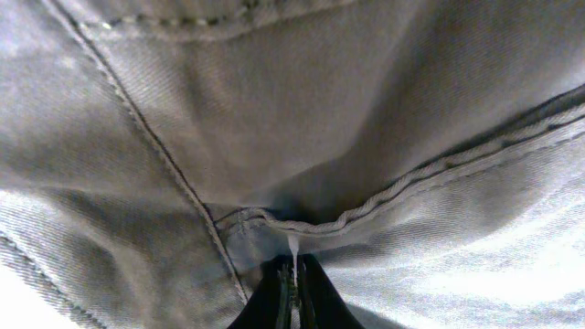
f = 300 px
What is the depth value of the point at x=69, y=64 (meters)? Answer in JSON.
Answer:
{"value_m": 0.066}
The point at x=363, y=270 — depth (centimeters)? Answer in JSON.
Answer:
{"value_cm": 10.7}
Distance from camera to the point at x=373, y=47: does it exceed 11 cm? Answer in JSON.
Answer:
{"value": false}
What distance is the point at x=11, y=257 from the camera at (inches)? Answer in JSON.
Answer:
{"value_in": 3.3}
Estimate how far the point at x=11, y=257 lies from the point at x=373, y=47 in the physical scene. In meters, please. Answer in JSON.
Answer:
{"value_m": 0.113}
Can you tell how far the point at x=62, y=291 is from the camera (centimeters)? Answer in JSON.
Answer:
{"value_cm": 9.0}
